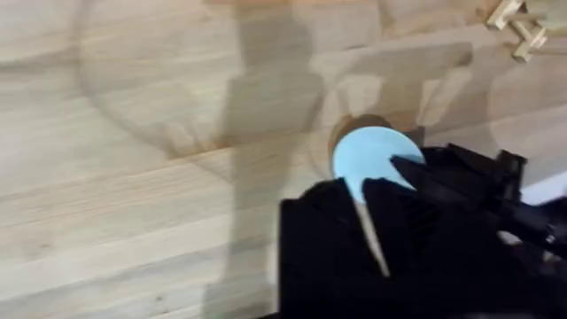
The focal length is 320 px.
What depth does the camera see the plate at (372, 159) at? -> 42.1 cm
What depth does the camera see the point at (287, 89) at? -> 39.4 cm
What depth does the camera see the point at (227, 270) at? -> 47.4 cm
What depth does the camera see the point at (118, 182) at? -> 39.4 cm
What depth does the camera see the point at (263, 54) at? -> 37.3 cm
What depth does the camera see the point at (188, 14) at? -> 34.1 cm
